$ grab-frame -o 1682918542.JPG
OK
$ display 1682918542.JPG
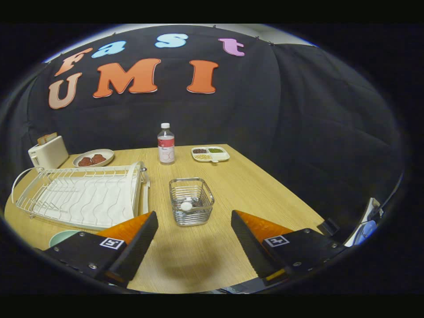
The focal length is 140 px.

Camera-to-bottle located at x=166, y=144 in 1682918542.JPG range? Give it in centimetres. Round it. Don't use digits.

forty-seven centimetres

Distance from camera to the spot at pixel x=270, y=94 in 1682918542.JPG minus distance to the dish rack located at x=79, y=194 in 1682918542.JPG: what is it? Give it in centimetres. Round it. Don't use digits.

forty-eight centimetres

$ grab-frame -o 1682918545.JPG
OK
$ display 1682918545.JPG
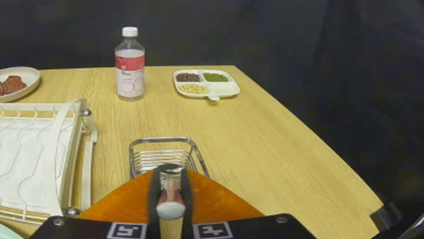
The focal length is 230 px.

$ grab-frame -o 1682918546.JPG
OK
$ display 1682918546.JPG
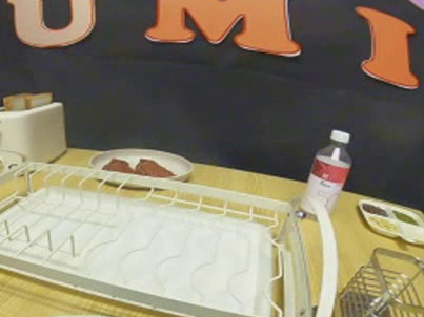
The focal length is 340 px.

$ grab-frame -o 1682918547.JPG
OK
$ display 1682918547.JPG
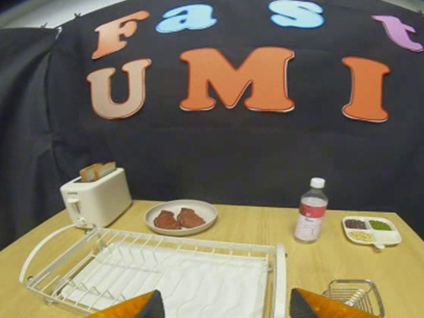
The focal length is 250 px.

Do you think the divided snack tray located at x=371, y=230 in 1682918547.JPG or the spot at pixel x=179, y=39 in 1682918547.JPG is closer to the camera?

the divided snack tray located at x=371, y=230 in 1682918547.JPG

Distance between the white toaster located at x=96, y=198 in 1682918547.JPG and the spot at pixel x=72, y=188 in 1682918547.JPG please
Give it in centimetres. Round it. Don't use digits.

eight centimetres

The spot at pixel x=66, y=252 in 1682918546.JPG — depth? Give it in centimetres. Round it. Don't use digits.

thirty-five centimetres

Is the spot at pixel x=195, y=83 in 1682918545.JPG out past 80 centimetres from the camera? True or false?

false

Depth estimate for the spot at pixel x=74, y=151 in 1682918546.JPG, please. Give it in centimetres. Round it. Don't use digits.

seventy-five centimetres

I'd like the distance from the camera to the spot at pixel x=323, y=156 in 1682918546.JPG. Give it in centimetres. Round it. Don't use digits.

fifty-six centimetres

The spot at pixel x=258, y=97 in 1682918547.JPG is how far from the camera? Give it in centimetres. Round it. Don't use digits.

seventy-two centimetres

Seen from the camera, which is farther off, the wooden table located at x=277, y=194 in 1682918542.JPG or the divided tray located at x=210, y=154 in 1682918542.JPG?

the divided tray

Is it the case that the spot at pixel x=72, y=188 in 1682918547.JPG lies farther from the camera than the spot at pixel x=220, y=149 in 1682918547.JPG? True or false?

false

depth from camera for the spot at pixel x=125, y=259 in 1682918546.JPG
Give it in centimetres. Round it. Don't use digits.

thirty-six centimetres

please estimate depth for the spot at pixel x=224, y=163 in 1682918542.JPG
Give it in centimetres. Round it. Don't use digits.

fifty-seven centimetres

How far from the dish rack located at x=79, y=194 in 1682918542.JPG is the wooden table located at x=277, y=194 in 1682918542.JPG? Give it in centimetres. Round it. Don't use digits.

fifty-eight centimetres

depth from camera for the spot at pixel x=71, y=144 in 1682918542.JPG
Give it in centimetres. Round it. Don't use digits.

fifty-four centimetres

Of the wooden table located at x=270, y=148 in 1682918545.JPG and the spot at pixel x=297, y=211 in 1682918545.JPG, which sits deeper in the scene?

the wooden table located at x=270, y=148 in 1682918545.JPG

